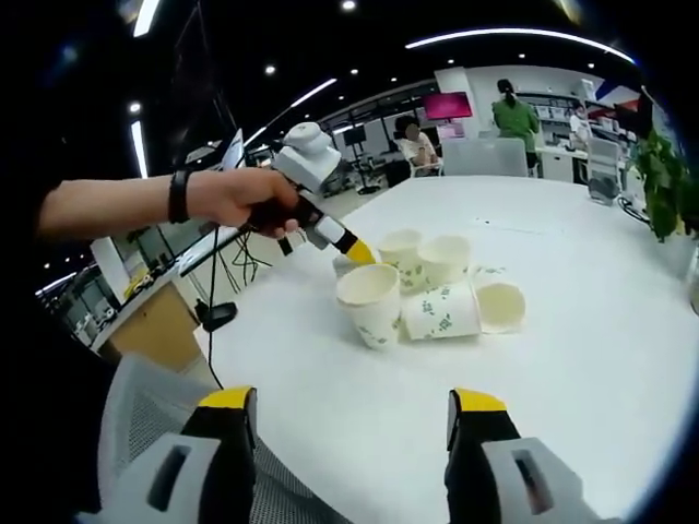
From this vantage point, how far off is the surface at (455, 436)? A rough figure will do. 3 inches.
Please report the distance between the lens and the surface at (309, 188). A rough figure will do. 10 inches.
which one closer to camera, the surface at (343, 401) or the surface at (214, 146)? The surface at (343, 401).
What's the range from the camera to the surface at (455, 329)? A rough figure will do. 9 inches.
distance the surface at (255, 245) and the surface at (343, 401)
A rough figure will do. 156 inches.
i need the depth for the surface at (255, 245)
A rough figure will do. 147 inches.
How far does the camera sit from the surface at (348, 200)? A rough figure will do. 168 inches.
